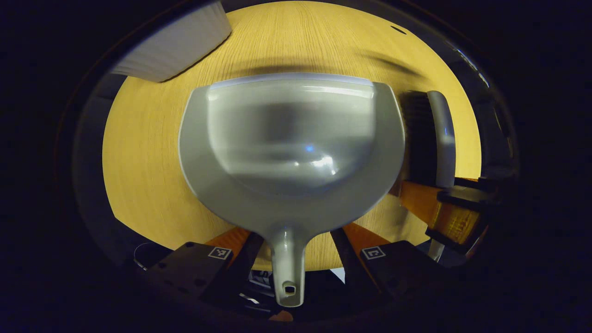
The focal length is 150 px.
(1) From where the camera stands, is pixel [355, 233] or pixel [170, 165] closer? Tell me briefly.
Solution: Pixel [355, 233] sits closer.
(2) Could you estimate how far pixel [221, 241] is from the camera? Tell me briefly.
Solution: Estimated at 3.5 inches.
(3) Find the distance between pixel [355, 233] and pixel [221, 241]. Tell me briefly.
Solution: 4.1 inches
